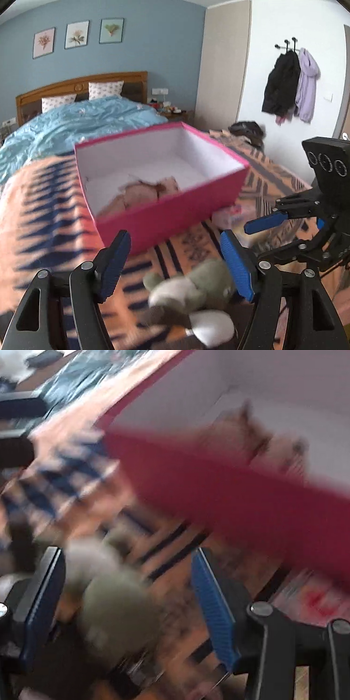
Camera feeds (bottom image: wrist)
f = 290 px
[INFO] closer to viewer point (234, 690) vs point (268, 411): Point (234, 690)
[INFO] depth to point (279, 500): 18.6 centimeters
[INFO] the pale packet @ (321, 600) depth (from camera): 20.3 centimeters
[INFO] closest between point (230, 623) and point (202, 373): Point (230, 623)
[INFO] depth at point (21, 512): 35.0 centimeters
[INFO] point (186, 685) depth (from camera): 19.4 centimeters
